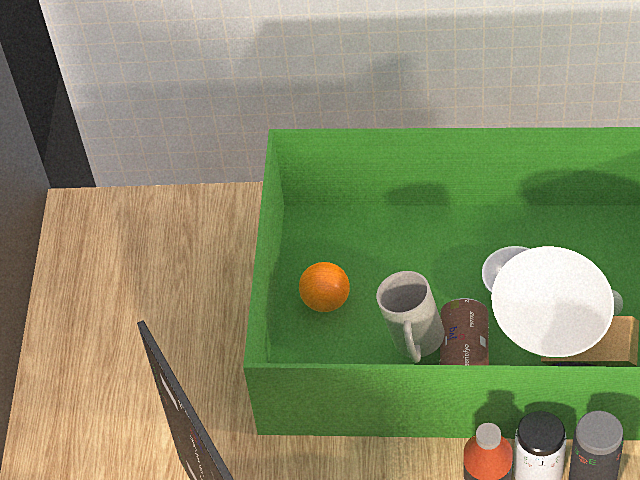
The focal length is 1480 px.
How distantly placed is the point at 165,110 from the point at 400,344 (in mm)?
770

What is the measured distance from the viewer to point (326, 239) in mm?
2193

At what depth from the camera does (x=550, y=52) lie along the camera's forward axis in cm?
242.4

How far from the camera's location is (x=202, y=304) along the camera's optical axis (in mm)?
2142

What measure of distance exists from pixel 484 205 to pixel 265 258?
375 mm

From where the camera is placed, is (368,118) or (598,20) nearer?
(598,20)

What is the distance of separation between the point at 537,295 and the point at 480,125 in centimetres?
65.2

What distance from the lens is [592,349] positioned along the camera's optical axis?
6.370 feet

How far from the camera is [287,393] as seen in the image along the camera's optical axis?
6.278ft

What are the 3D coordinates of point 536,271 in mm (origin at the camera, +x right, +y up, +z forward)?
(289, -42, 1977)

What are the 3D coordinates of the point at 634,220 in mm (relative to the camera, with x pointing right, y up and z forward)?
(460, 29, 2171)

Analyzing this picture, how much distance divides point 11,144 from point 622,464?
95.0 cm

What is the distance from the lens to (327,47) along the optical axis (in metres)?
2.425

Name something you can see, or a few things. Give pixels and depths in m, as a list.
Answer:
- can [464,333]: 1.995 m
- bottle [487,455]: 1.805 m

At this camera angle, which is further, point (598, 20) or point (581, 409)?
point (598, 20)

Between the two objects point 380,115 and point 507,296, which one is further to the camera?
point 380,115

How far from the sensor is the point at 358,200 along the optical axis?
221.7 centimetres

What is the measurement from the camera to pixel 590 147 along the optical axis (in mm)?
2090
